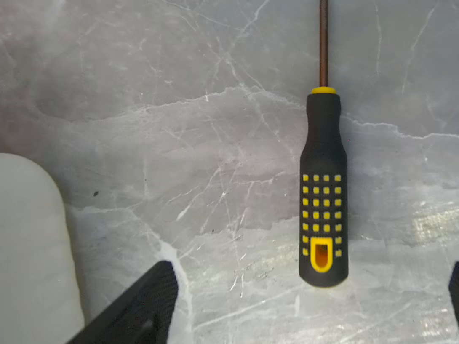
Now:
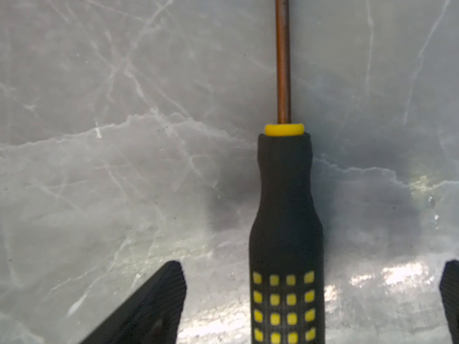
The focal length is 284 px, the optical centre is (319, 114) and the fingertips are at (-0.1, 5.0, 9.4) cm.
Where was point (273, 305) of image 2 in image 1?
[315, 194]
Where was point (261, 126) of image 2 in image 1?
[309, 91]
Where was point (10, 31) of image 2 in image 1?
[162, 37]
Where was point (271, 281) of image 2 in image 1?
[314, 178]
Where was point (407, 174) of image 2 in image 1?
[405, 128]
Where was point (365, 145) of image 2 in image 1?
[376, 107]
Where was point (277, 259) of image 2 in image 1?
[318, 165]
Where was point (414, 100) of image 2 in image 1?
[409, 78]
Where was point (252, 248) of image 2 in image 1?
[302, 161]
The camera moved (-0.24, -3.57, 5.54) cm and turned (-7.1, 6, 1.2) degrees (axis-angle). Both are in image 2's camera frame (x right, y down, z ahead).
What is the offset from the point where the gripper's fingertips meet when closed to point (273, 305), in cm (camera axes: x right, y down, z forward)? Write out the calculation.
In image 1: (315, 194)
Lens distortion: small
Corrected for the turn = (315, 194) rotated by (7.1, -6, -1.2) degrees = (287, 158)
Disparity in y = 158 - 305 = -147 px
Pixels from centre = 158 - 114 = 44 px
Depth = (focal length · move down - pixels from centre · move ahead) / disparity = (284 · (-3.57) - 44 · 5.54) / (-147) = (-1013.88 - 243.76) / (-147) = -1257.64 / (-147) = 8.6 cm
Right of the camera ≈ -1.4 cm
Down from the camera ≈ 5.5 cm
From the fingertips = (right, down, depth) - fingertips = (-1.4, 5.5, 8.6) - (-0.1, 5.0, 9.4) = (-1.3, 0.5, -0.8) cm
If I closed now, would that point be between the fingertips? yes
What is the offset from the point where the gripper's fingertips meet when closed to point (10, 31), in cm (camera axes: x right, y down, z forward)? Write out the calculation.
In image 1: (162, 37)
Lens distortion: small
Corrected for the turn = (162, 37) rotated by (7.1, -6, -1.2) degrees = (110, -5)
Disparity in x = 110 - 10 = 100 px
Pixels from centre = 110 - 319 = -209 px
Depth = (focal length · move right - pixels from centre · move ahead) / disparity = (284 · (-0.24) - (-209) · 5.54) / 100 = (-68.16 - (-1157.86)) / 100 = 1089.7 / 100 = 10.9 cm
Right of the camera ≈ -11.9 cm
Down from the camera ≈ -3.0 cm
From the fingertips = (right, down, depth) - fingertips = (-11.9, -3.0, 10.9) - (-0.1, 5.0, 9.4) = (-11.8, -8.0, 1.5) cm
If I closed now, would that point be between the fingertips? no
